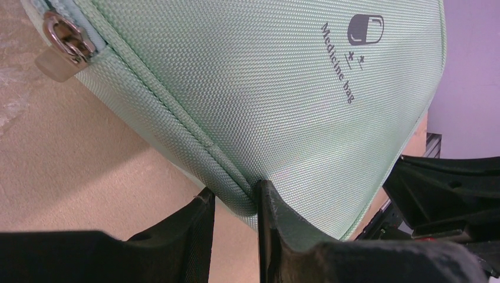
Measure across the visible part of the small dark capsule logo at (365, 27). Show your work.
True size ~ 1.9 cm
Edge pixels: (365, 15), (365, 44)
Size in the image = 44 - 15 = 29 px
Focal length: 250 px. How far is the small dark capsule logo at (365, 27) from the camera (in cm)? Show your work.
Depth = focal length * true size / size in the image = 250 * 1.9 / 29 = 16.4 cm
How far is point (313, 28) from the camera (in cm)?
14.3
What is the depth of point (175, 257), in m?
0.060
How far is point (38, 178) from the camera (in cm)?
14.4
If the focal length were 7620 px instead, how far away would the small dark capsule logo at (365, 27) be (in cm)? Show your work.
Depth = focal length * true size / size in the image = 7620 * 1.9 / 29 = 499.2 cm
